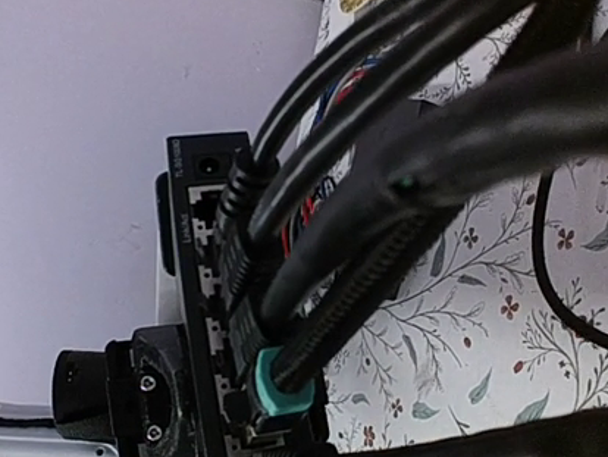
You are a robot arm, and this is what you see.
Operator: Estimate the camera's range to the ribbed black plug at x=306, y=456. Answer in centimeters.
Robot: 7.8 cm
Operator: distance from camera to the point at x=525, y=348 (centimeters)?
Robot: 25.8 cm
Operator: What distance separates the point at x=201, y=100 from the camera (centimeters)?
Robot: 73.2 cm
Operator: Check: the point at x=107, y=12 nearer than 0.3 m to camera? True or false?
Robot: false
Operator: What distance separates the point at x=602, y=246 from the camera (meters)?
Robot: 0.222 m
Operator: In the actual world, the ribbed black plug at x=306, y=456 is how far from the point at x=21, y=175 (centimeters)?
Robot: 70.6 cm
